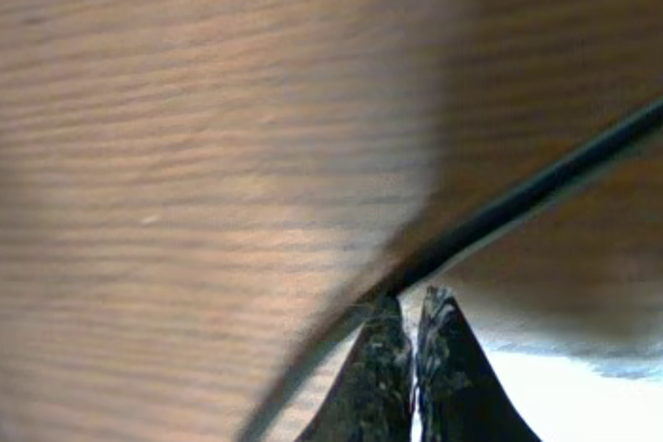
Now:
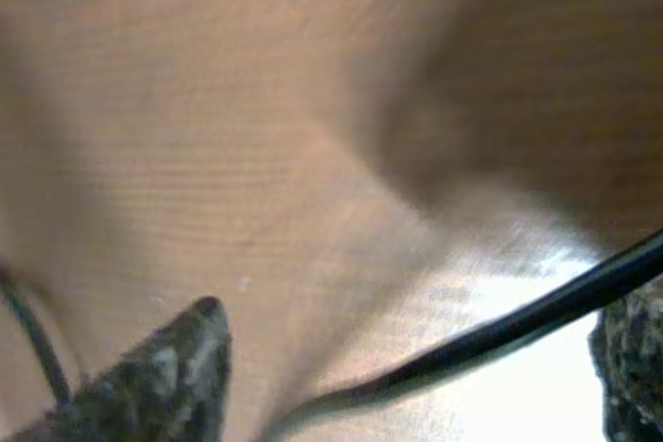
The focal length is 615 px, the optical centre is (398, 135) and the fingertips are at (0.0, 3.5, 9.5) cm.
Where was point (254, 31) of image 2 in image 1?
out of view
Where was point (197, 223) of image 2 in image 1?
[96, 151]
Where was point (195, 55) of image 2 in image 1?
out of view
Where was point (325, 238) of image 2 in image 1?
[244, 149]
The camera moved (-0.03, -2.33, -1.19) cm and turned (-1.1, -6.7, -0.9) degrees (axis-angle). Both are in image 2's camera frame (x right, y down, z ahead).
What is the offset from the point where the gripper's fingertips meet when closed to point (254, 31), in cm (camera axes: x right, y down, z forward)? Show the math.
Match in image 1: out of view, so can't triangulate
Depth ≈ 14.0 cm
Right of the camera = (x − centre x) × depth / focal length = (254 − 398) × 14.0 / 615 = -3.3 cm
Down from the camera = (y − centre y) × depth / focal length = (31 − 135) × 14.0 / 615 = -2.4 cm
From the fingertips = (right, down, depth) − fingertips = (-3.3, -2.4, 14.0) − (0.0, 3.5, 9.5) = (-3.3, -5.9, 4.5) cm
Is that point where the fingertips would close? no
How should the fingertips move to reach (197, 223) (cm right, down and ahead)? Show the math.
Match in image 1: (96, 151)
Lens distortion: small
Corrected for the turn = (96, 151) rotated by (1.1, 6.7, 0.9) degrees = (181, 135)
Parallax in y = 135 − 223 = -88 px
Pixels from centre = 135 − 135 = 0 px
Depth = (focal length × move down − pixels from centre × move ahead) / parallax = (615 × (-2.33) − 0 × (-1.19)) / (-88) = (-1432.95 − 0) / (-88) = -1432.95 / (-88) = 16.3 cm
Right of the camera = (x − centre x) × depth / focal length = (197 − 398) × 16.3 / 615 = -5.3 cm
Down from the camera = (y − centre y) × depth / focal length = (223 − 135) × 16.3 / 615 = 2.3 cm
From the fingertips = (right, down, depth) − fingertips = (-5.3, 2.3, 16.3) − (0.0, 3.5, 9.5) = (-5.3, -1.2, 6.8) cm
Is that point where the fingertips would close? no
